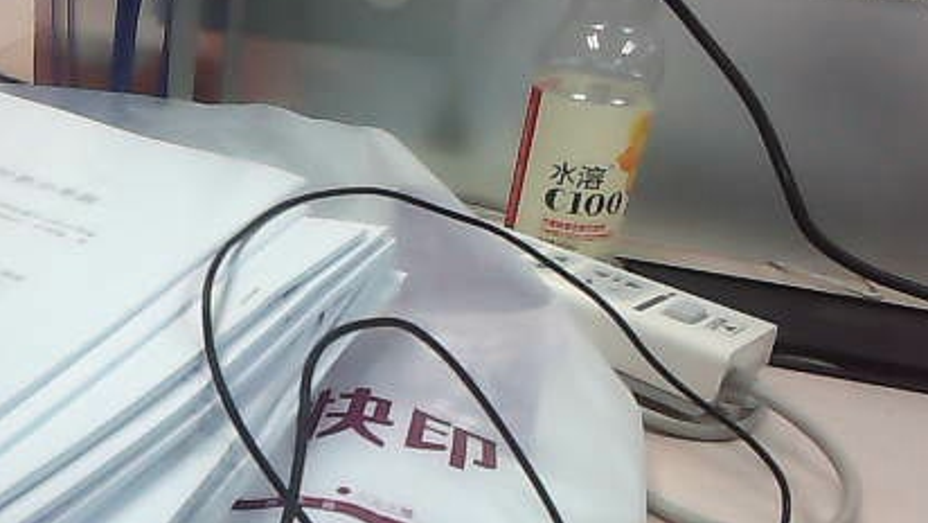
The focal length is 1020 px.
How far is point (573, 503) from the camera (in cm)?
36.0
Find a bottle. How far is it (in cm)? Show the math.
Location: (591, 93)
Edge pixels: (549, 54), (656, 81)
Size in pixels = √((656 − 549)² + (81 − 54)²) = 110 px
Actual size ≈ 5.6 cm
Depth = focal length × actual size / size in pixels = 1020 × 5.6 / 110 = 51.9 cm
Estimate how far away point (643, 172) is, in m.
0.64
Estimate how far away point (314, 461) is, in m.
0.34
